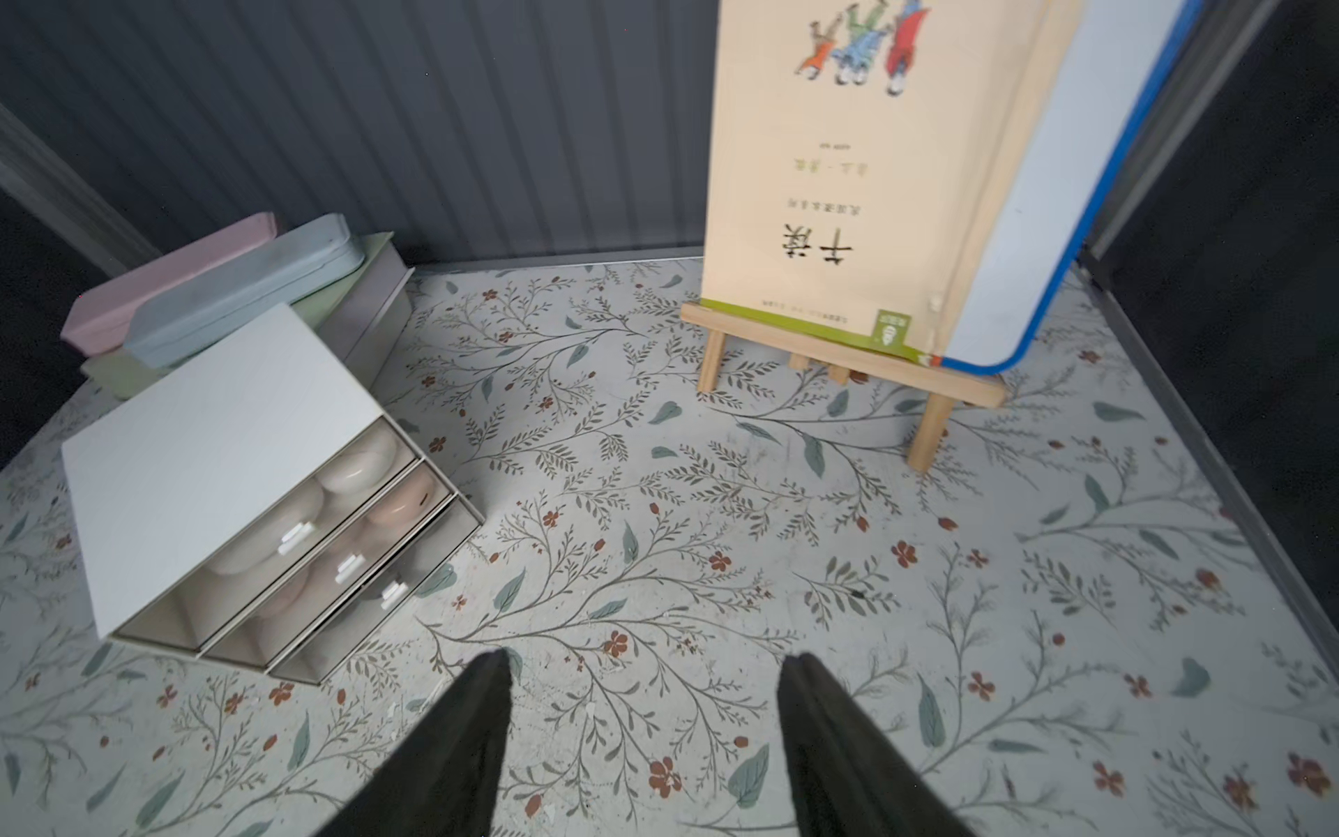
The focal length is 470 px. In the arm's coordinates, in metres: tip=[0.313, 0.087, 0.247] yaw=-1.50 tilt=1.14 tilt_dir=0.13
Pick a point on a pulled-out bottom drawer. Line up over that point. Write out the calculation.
Pulled-out bottom drawer: at (360, 623)
Going straight down, the gripper lands at: (706, 767)
Offset right in the image ≈ -0.253 m
Offset up in the image ≈ 0.083 m
Image right, in the arm's axes = (cos(yaw), sin(yaw)) = (cos(-1.50), sin(-1.50)) = (0.071, -0.997)
Image up, in the arm's axes = (-sin(yaw), cos(yaw)) = (0.997, 0.071)
Move = offset right × image right + offset up × image up = -0.253 × (0.071, -0.997) + 0.083 × (0.997, 0.071) = (0.065, 0.258) m
Goal = tip + move = (0.313, 0.087) + (0.065, 0.258) = (0.378, 0.345) m
Length of the move = √(0.065² + 0.258²) = 0.266 m
Lined up to begin with (within 0.02 m)? 0.266 ≥ 0.02, so no
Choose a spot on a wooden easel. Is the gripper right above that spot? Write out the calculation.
Wooden easel: at (950, 385)
Going straight down, the gripper lands at: (706, 767)
Offset right in the image ≈ 0.170 m
Offset up in the image ≈ 0.175 m
Image right, in the arm's axes = (cos(yaw), sin(yaw)) = (cos(-1.50), sin(-1.50)) = (0.071, -0.997)
Image up, in the arm's axes = (-sin(yaw), cos(yaw)) = (0.997, 0.071)
Move = offset right × image right + offset up × image up = 0.170 × (0.071, -0.997) + 0.175 × (0.997, 0.071) = (0.187, -0.157) m
Goal = tip + move = (0.313, 0.087) + (0.187, -0.157) = (0.500, -0.070) m
Length of the move = √(0.187² + (-0.157)²) = 0.244 m
Lined up (within 0.02 m)? 0.244 ≥ 0.02, so no
